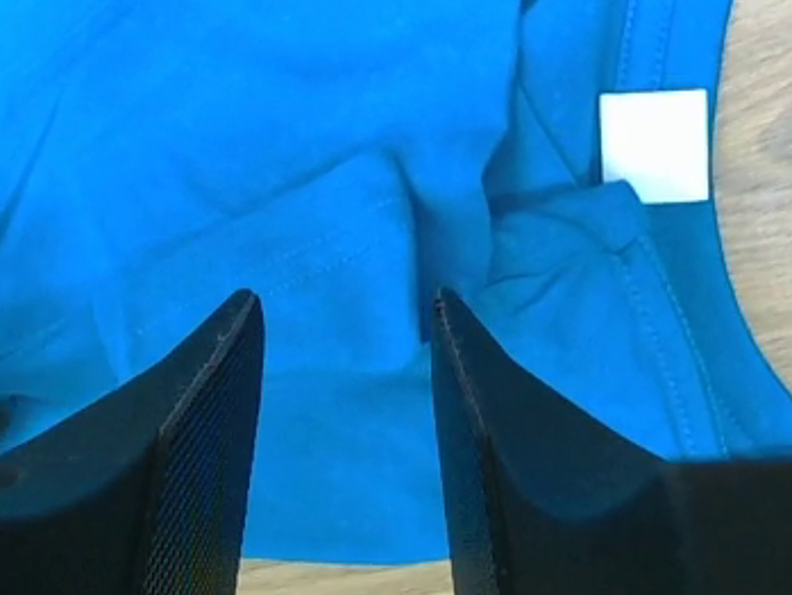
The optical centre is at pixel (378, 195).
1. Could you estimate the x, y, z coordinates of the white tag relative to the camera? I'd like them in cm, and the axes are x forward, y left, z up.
(20.1, -6.2, 1.4)
